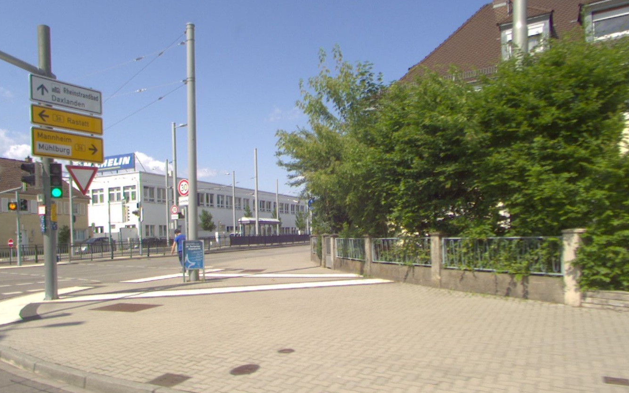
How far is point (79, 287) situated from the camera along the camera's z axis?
1283cm

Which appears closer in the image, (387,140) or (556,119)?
(556,119)

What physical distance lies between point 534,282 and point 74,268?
18.6 metres

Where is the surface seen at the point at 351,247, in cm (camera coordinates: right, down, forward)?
(119, 162, 1520)

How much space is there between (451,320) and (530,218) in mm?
2726

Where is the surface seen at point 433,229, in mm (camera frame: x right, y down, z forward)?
(2738, 753, 10919)

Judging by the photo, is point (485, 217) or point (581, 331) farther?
point (485, 217)

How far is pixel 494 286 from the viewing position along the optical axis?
933 cm

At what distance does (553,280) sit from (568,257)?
1.64 feet

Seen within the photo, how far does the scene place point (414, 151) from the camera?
34.7ft

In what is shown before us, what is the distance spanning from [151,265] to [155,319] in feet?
50.4

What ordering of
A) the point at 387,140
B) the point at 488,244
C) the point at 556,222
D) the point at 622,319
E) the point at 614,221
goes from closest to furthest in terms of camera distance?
the point at 622,319 → the point at 614,221 → the point at 556,222 → the point at 488,244 → the point at 387,140

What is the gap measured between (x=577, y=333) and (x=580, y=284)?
203cm

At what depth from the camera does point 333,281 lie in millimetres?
12787

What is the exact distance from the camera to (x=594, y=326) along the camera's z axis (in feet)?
21.4

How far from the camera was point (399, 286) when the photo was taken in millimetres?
11379

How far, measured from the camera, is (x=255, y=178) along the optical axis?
138 ft

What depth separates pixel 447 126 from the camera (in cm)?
927

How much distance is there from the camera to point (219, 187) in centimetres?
7932

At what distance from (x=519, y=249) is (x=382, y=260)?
4674 millimetres

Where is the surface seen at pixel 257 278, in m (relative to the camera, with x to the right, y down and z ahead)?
(-1.86, 2.54, 14.70)

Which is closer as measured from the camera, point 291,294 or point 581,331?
point 581,331

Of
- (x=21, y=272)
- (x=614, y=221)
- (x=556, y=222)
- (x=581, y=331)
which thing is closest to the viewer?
(x=581, y=331)
